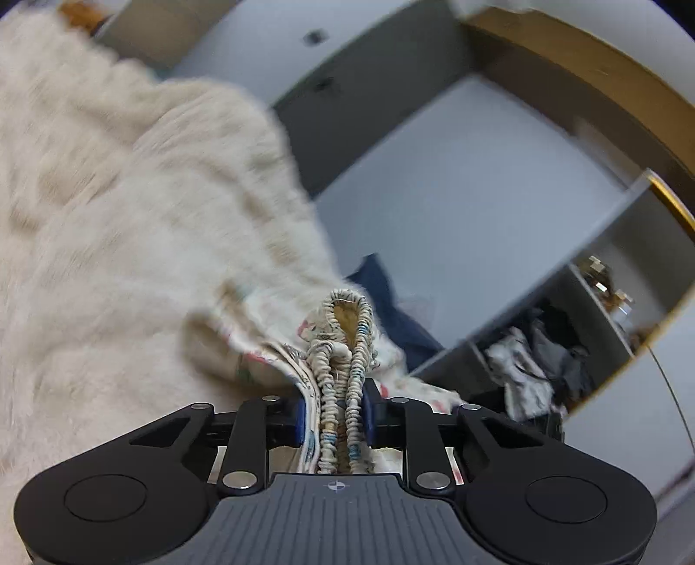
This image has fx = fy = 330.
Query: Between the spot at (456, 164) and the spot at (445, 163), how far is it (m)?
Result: Just about 0.082 meters.
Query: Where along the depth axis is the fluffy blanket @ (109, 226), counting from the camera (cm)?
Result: I'd say 25.1 centimeters.
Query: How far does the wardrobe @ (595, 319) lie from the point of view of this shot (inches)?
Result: I'd estimate 44.7 inches.
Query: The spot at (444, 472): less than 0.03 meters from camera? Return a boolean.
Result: false
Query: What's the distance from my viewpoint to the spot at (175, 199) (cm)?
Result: It's about 33.8 centimeters away.
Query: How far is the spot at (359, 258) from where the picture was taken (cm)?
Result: The depth is 217.9 centimeters.
